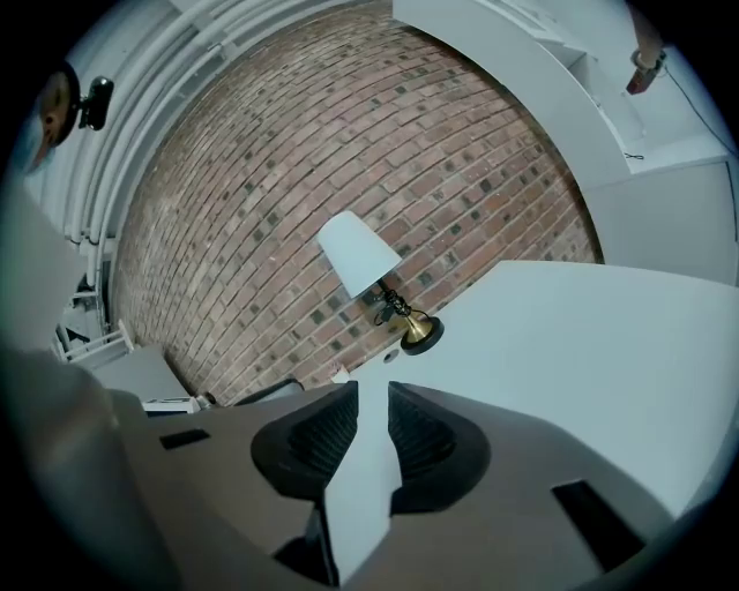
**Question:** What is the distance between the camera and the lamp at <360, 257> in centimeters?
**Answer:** Close to 36.9 cm.

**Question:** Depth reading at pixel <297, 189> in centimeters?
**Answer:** That's 49.6 cm.

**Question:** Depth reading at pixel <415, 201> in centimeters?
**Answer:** I'd estimate 49.3 cm.

